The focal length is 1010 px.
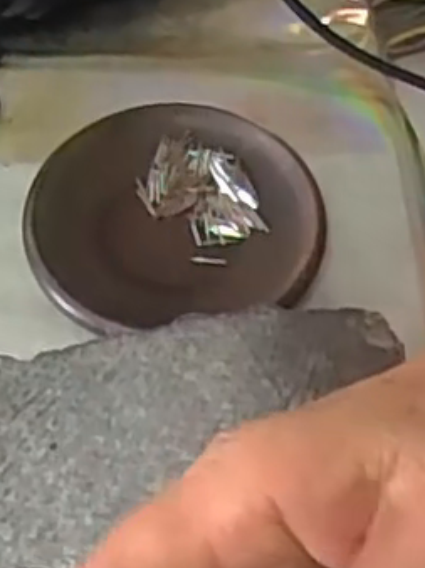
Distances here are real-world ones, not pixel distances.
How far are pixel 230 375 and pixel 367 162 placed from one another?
0.498 ft

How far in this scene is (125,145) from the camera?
421 mm

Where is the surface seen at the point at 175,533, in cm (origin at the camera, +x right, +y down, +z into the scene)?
(-0.8, 5.0, 21.4)

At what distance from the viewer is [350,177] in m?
0.42

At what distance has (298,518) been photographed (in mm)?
216

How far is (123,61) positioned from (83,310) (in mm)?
154

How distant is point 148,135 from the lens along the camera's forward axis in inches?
16.67

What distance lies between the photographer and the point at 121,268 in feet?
1.29

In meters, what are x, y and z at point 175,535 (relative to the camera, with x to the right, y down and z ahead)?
(-0.008, 0.050, 0.214)

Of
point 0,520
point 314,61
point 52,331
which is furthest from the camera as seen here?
point 314,61

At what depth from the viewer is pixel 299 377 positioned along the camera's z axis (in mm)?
314

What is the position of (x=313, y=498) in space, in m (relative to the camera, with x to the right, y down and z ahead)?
(0.020, 0.043, 0.216)

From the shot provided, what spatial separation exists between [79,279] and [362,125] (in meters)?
0.15

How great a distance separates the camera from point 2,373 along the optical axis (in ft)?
1.01

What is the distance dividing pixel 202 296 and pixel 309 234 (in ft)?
0.15

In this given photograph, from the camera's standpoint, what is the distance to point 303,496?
216mm

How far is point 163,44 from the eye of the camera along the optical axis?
1.605ft

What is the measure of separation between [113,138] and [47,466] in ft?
0.56

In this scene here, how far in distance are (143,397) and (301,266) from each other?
0.10 meters

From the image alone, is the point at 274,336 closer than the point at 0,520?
No

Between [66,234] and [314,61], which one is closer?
[66,234]

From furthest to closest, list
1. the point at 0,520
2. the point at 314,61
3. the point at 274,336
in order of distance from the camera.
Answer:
the point at 314,61
the point at 274,336
the point at 0,520
